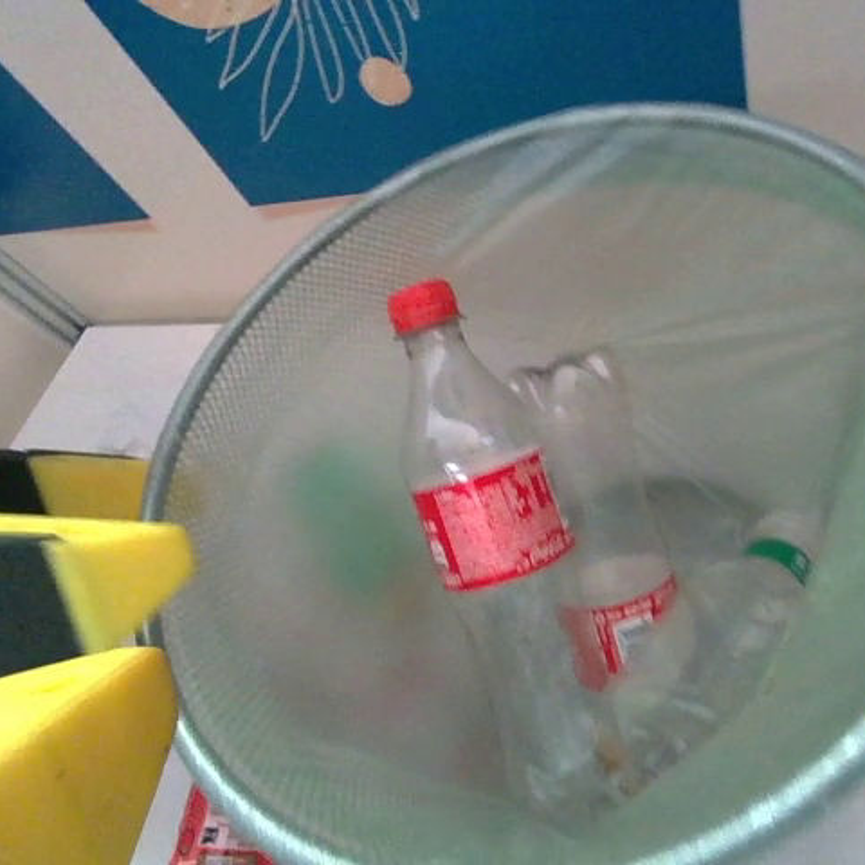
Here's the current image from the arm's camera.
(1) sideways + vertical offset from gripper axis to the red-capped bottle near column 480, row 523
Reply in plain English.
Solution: To center the red-capped bottle near column 480, row 523 on the tool axis, the gripper moves 17 millimeters left and 90 millimeters down.
